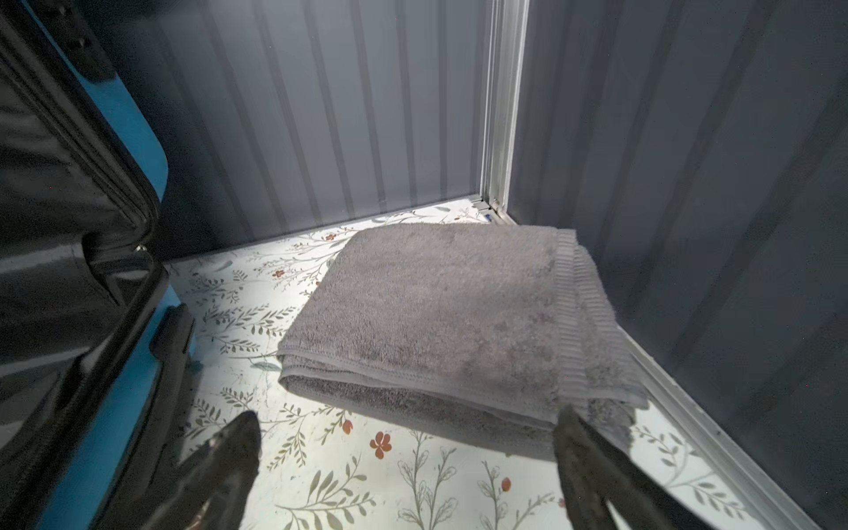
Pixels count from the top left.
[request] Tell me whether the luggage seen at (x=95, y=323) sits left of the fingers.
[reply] Yes
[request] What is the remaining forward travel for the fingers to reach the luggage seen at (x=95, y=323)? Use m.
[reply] Roughly 0.178 m.
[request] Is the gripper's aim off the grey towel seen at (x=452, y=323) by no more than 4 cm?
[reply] No
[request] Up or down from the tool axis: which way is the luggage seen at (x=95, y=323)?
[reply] Down.
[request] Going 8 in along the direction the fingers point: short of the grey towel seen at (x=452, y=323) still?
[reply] No
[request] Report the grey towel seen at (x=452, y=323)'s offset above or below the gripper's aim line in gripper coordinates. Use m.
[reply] Down by 0.077 m.
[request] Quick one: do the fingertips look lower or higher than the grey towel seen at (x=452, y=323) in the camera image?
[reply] Lower.
